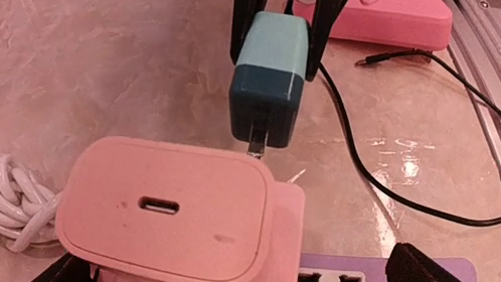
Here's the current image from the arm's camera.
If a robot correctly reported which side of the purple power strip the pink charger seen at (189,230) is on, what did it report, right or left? left
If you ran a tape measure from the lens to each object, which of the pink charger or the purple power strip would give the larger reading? the purple power strip
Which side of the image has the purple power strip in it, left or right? right
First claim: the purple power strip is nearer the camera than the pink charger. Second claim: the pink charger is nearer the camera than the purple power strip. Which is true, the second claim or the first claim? the second claim
